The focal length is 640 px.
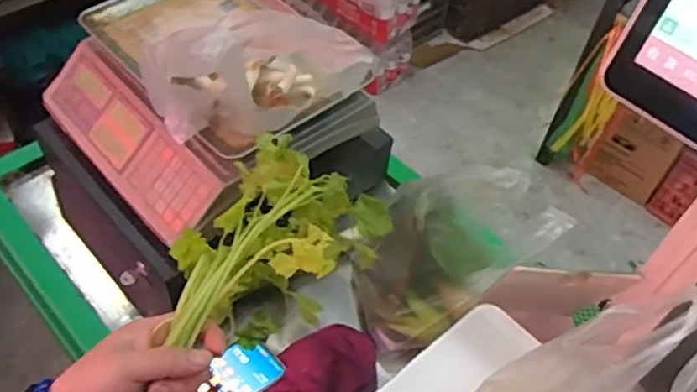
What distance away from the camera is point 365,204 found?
698mm

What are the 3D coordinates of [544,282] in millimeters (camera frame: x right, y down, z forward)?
(176, 78, 579)

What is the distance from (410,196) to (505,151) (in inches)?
65.64

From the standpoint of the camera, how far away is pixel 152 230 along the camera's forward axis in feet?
2.556

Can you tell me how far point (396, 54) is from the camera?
7.979ft

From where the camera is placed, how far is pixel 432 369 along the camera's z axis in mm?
551

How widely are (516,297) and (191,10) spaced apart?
1.960ft

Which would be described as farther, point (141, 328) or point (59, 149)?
point (59, 149)

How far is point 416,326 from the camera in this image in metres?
0.775

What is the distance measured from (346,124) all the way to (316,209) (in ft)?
0.732

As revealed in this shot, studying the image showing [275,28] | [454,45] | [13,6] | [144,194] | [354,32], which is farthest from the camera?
[454,45]

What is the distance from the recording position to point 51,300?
1.102m

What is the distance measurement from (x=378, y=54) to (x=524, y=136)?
24.13 inches

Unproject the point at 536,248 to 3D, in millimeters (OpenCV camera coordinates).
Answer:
(219, 62, 756)

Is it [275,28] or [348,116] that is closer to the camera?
[275,28]

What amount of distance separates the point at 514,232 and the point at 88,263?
0.556 m

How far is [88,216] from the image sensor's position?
0.873 meters

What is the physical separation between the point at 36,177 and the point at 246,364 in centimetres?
45.8

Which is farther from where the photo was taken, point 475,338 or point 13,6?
point 13,6

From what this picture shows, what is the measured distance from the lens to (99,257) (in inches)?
33.14

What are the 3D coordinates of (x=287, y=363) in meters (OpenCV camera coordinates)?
(-0.075, 0.206, 0.781)

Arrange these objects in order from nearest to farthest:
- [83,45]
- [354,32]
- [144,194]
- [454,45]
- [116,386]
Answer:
[116,386] < [144,194] < [83,45] < [354,32] < [454,45]

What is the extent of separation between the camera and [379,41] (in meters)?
2.400
